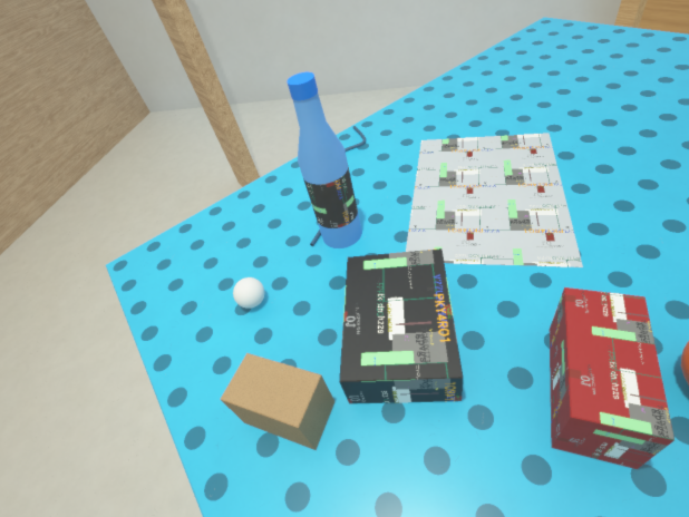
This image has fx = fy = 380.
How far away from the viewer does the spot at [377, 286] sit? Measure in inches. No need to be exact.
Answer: Roughly 17 in
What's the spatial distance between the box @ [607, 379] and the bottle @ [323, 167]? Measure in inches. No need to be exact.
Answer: Roughly 13 in
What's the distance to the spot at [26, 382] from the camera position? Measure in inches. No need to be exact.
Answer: Roughly 65 in
